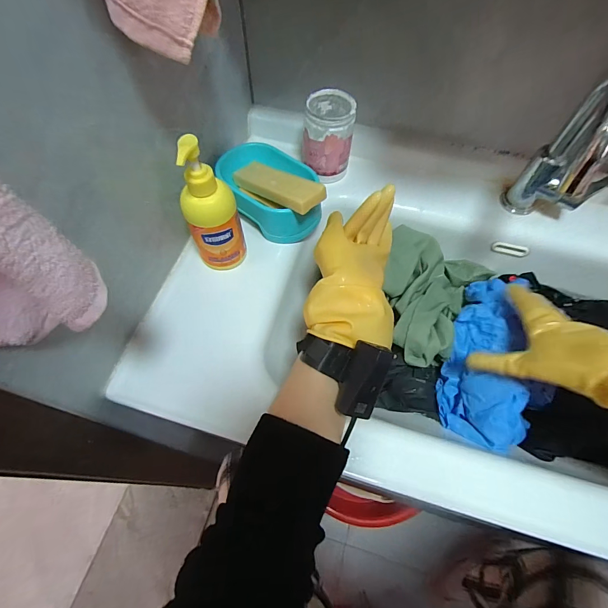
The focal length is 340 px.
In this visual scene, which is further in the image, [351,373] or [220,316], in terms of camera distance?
[220,316]

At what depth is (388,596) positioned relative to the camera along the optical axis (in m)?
0.947

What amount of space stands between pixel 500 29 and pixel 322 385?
19.07 inches

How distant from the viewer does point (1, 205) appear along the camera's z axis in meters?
0.155

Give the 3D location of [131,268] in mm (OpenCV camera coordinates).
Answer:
(-197, -41, 394)

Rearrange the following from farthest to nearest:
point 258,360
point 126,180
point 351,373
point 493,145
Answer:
point 493,145 > point 258,360 > point 126,180 > point 351,373

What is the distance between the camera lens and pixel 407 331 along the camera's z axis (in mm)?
462

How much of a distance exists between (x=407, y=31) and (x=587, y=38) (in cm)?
20.9

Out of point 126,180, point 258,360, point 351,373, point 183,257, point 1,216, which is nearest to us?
point 1,216

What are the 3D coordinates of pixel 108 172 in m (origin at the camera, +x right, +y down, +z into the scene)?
(-0.188, -0.126, 0.331)

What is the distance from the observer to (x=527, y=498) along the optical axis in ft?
1.246

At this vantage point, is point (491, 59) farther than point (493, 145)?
No

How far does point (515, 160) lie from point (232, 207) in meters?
0.454

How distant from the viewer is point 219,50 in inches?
17.60

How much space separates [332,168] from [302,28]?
0.185 metres

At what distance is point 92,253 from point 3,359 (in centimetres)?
11.6

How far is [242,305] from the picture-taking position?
46.2 centimetres

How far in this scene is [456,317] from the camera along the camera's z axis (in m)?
0.486

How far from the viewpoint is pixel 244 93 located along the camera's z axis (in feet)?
1.799

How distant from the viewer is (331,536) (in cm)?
101.1

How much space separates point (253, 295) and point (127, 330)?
6.29 inches

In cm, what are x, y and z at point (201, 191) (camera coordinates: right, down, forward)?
(-11.0, -12.1, 37.0)

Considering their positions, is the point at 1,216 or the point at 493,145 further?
the point at 493,145
